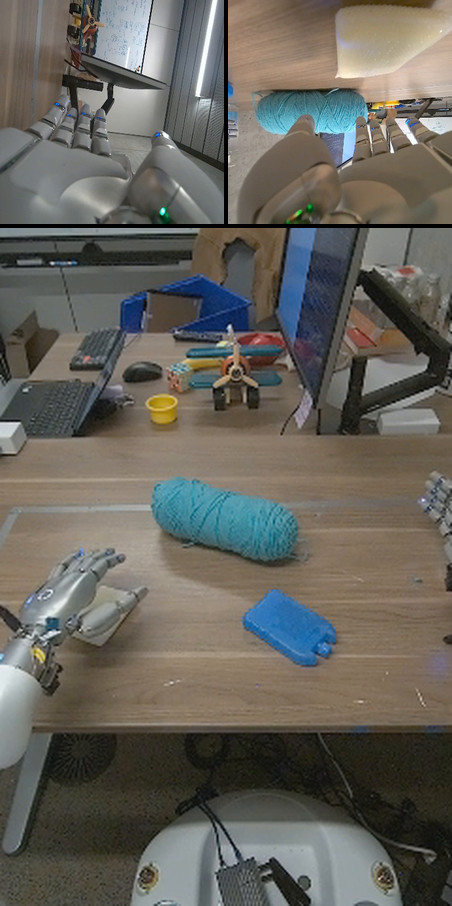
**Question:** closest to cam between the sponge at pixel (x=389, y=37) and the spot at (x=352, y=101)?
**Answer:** the sponge at pixel (x=389, y=37)

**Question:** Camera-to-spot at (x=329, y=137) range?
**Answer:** about 86.1 centimeters

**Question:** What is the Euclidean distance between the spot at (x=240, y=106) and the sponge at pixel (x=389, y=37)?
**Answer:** about 77.4 centimeters

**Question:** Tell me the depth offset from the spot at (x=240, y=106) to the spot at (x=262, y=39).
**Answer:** about -55.8 centimeters

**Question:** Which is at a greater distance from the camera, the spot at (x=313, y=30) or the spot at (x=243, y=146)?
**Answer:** the spot at (x=243, y=146)

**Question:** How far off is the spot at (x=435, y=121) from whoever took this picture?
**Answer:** about 178.1 centimeters

